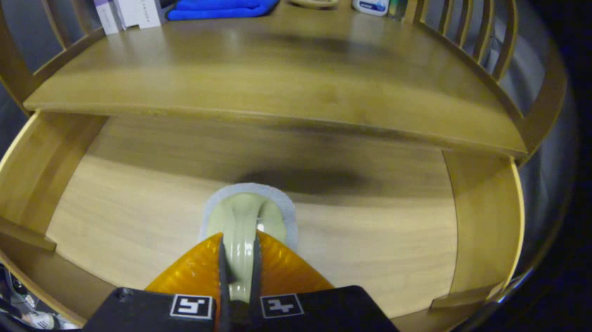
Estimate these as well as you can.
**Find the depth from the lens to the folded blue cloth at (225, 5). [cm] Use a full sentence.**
The depth at the folded blue cloth at (225, 5) is 20.9 centimetres.

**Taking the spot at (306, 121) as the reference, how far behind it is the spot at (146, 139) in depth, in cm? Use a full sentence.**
Compared with the spot at (306, 121), the spot at (146, 139) is farther from the lens by 12.7 centimetres.

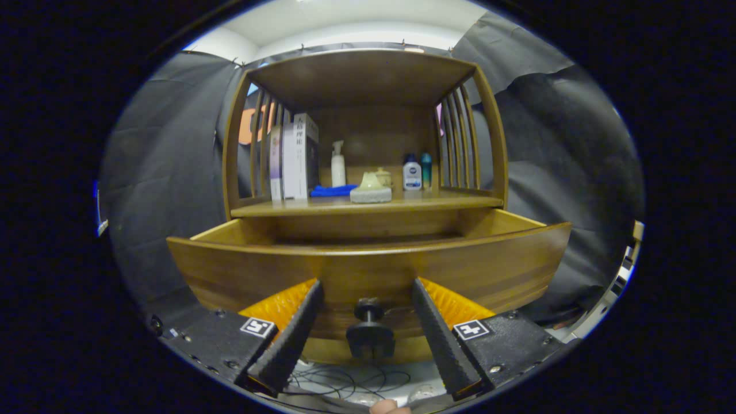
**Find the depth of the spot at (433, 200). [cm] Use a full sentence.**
The depth at the spot at (433, 200) is 31.5 centimetres.

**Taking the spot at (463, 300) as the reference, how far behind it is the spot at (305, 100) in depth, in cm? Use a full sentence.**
Compared with the spot at (463, 300), the spot at (305, 100) is farther from the lens by 37.0 centimetres.

